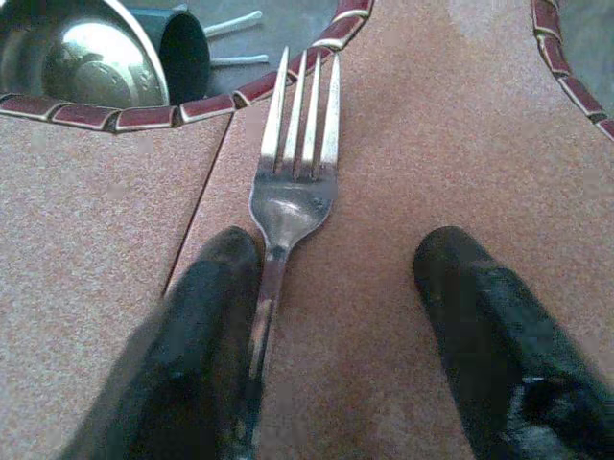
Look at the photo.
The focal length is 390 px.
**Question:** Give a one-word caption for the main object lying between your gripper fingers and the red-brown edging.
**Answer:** Fork

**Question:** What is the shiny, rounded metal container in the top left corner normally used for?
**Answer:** Holding food or liquids

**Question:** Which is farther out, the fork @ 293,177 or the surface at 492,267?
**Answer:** The fork @ 293,177

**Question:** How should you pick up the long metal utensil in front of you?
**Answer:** Grip it gently around the handle, keeping the pointed end away from people.

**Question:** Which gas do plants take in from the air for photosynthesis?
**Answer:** Carbon dioxide

